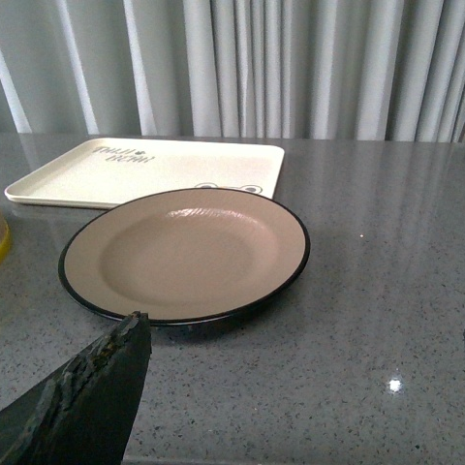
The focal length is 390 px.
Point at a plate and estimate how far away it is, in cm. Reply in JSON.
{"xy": [187, 255], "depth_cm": 39.2}
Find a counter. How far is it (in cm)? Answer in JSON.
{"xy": [405, 292], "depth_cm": 37.0}
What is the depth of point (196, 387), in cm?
27.3
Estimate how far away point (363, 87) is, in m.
0.753
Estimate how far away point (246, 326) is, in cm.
32.6
